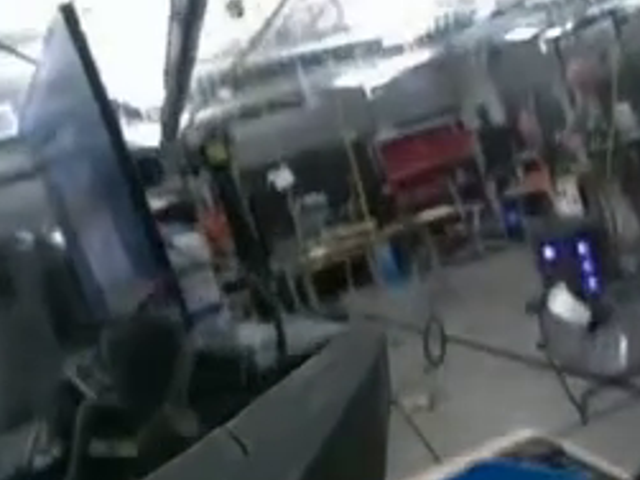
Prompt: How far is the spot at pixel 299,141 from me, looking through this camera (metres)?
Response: About 5.08 metres

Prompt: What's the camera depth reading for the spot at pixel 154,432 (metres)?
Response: About 0.61 metres

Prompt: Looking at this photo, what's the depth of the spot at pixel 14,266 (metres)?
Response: About 4.60 metres

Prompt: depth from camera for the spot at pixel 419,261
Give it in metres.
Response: About 5.03 metres

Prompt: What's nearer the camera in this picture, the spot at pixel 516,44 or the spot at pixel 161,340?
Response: The spot at pixel 161,340

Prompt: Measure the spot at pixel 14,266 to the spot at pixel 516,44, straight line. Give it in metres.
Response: About 3.05 metres

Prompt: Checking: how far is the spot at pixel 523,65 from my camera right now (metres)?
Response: About 4.83 metres

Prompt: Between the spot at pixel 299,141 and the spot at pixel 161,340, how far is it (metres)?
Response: About 4.43 metres

